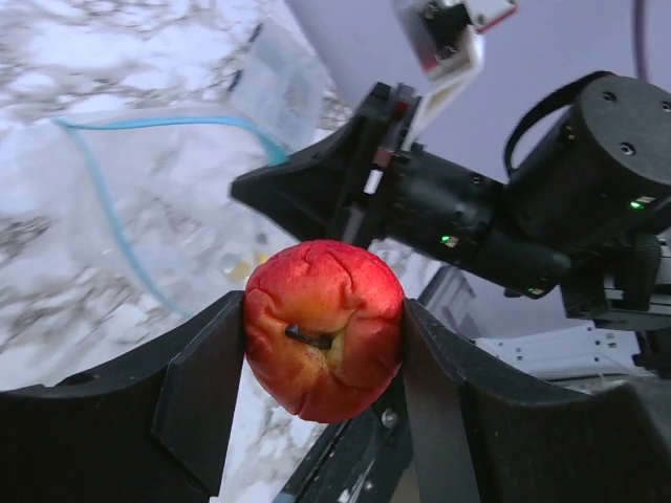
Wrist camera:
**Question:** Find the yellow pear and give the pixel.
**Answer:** Not found.

